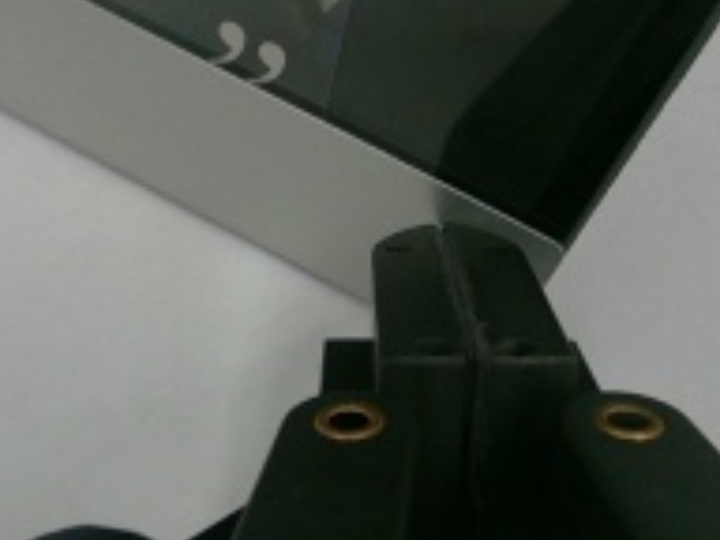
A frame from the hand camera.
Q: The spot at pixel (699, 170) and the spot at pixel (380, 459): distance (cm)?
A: 9.9 cm
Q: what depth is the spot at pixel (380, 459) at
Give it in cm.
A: 6.8 cm
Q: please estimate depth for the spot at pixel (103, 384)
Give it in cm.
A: 11.8 cm
